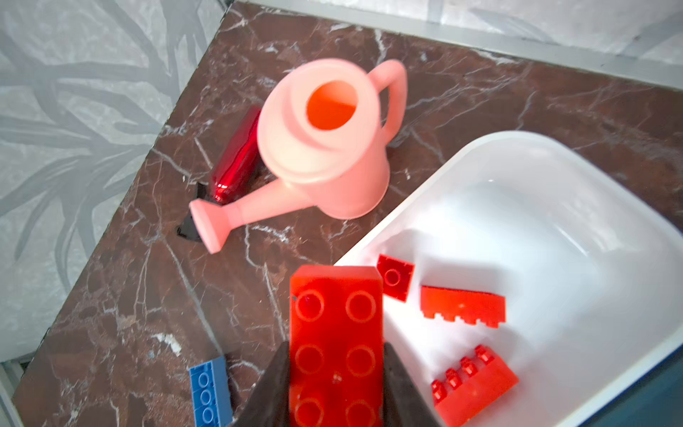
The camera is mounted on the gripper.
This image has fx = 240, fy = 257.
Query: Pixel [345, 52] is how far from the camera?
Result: 0.326 m.
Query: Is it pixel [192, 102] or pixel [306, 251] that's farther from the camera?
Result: Pixel [192, 102].
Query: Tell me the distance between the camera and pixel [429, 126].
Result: 0.270 m.
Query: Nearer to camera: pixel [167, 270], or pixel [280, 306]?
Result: Pixel [280, 306].
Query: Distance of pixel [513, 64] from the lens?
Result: 0.259 m.
